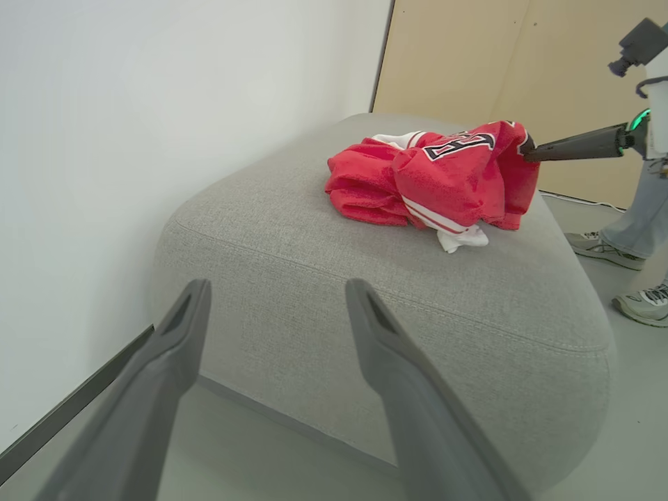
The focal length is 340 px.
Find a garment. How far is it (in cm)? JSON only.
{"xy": [441, 181], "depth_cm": 31.5}
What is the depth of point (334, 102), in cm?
123.8
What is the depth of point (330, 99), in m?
1.183
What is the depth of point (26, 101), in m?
0.329
